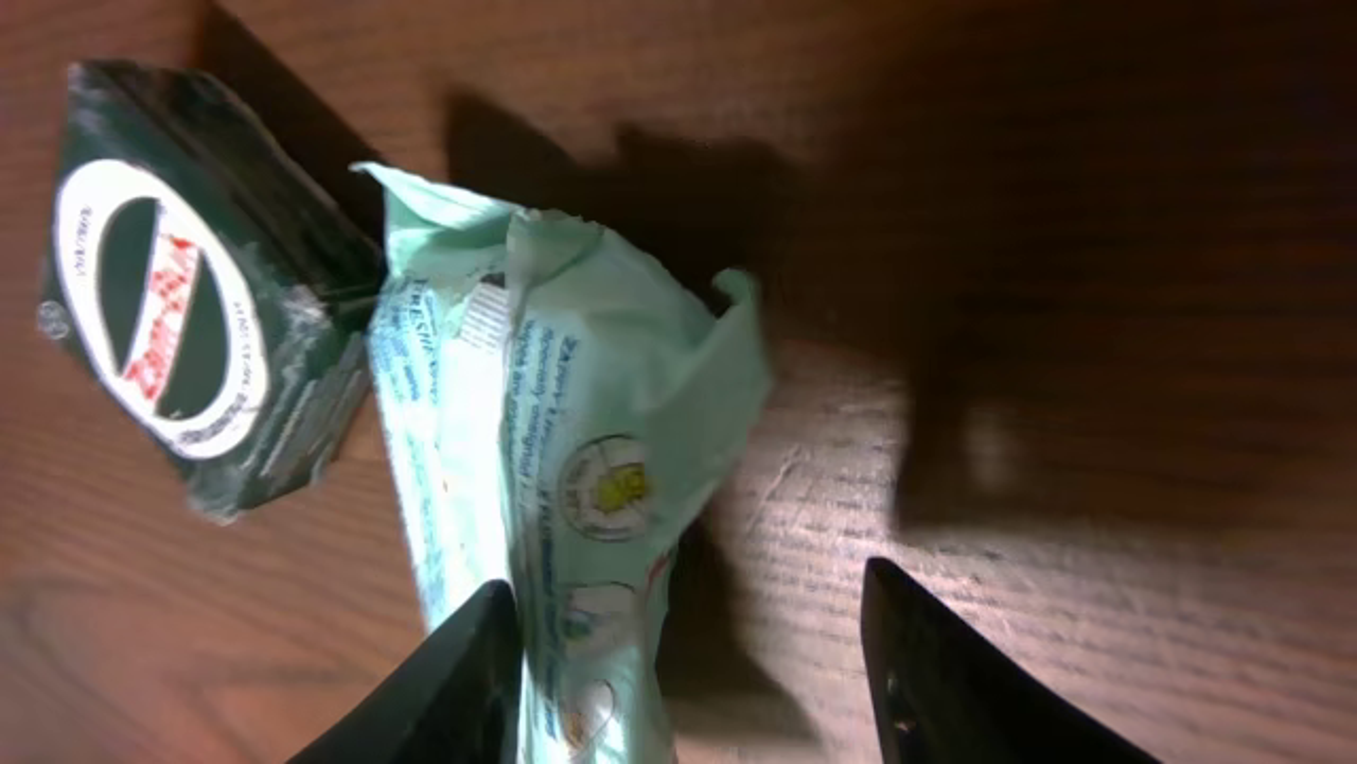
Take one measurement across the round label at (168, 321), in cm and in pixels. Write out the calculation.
Physical size: about 5.4 cm
Endpoints: (89, 164), (231, 447)
Size in pixels = sqrt((231 - 89)^2 + (447 - 164)^2) = 317 px
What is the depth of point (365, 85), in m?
0.118
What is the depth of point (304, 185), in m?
0.123
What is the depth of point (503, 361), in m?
0.085
